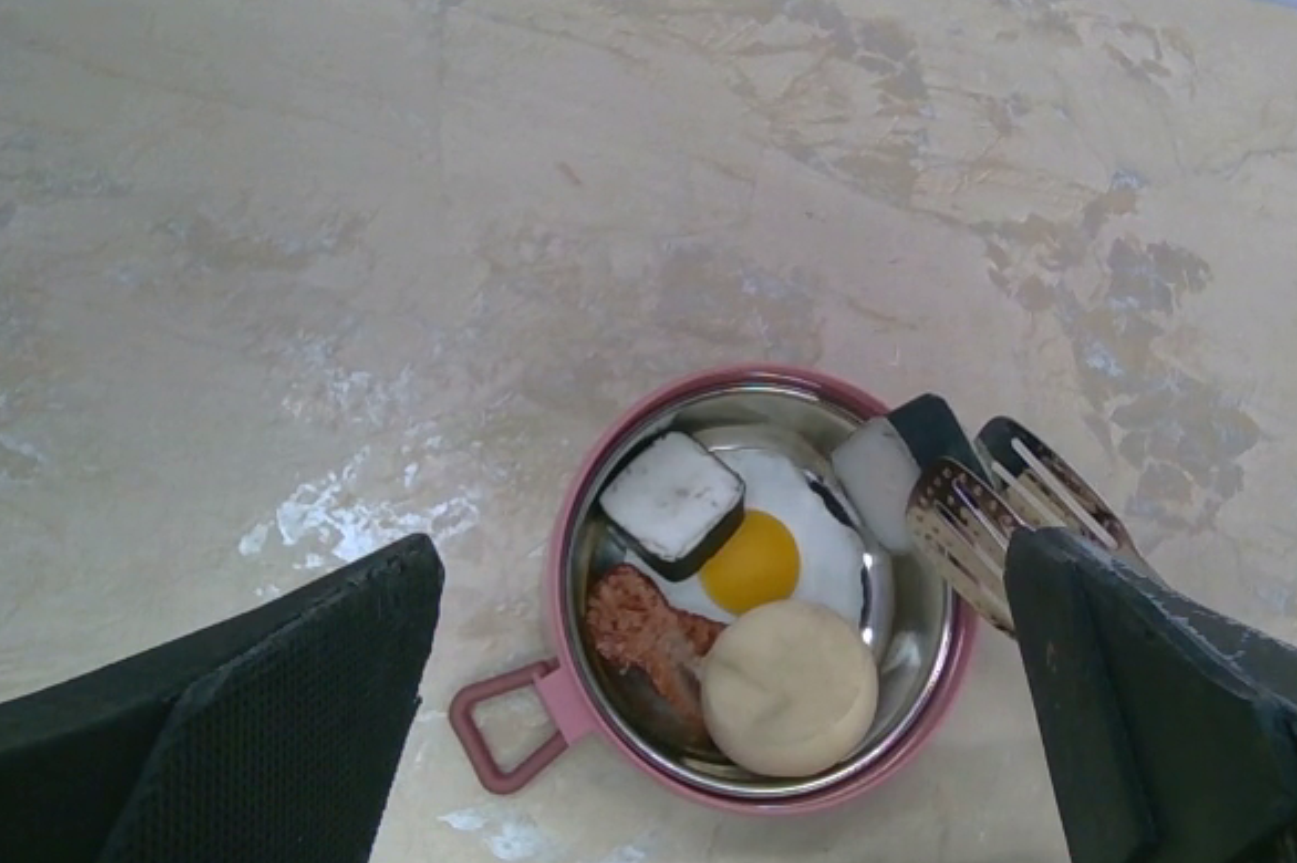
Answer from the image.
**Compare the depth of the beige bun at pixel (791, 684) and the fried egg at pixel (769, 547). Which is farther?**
the fried egg

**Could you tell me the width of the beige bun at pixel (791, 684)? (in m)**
~0.057 metres

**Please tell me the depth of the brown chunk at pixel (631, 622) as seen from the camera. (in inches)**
~13.1 inches

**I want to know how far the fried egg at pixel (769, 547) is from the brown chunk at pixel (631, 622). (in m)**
~0.058 metres

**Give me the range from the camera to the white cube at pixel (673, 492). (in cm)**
~33.5 centimetres

